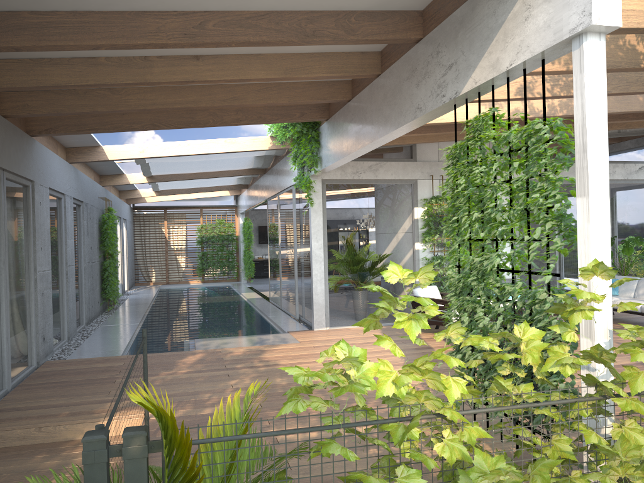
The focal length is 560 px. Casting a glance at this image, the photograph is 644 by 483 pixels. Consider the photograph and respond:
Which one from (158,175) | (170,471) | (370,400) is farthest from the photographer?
(158,175)

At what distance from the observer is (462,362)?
239cm

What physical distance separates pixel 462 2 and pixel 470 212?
166 centimetres

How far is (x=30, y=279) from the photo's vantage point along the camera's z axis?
7340 mm

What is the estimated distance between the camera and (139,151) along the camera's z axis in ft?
33.8

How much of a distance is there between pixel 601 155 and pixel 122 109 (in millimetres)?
5384

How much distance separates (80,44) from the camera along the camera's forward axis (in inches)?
175

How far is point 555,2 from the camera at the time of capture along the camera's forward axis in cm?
330

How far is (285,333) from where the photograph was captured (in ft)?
31.4

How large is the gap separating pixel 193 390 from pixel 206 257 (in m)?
16.8

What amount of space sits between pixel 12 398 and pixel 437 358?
5.34 m

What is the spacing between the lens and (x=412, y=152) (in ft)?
33.7

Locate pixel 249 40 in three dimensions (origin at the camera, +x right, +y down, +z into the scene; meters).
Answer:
(-0.61, -1.71, 4.75)

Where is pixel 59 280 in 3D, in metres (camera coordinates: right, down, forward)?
(-4.28, 0.64, 9.09)

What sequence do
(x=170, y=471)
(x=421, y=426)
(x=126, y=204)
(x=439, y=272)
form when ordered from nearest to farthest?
1. (x=170, y=471)
2. (x=421, y=426)
3. (x=439, y=272)
4. (x=126, y=204)

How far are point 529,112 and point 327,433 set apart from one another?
19.4ft

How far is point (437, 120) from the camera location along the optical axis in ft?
26.0

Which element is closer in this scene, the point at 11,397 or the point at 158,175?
the point at 11,397

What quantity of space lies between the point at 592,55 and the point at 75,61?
4.63 metres

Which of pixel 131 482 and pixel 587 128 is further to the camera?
pixel 587 128

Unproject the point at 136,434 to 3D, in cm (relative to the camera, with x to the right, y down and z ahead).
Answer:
(-66, 69, 199)

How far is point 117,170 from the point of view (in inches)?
534
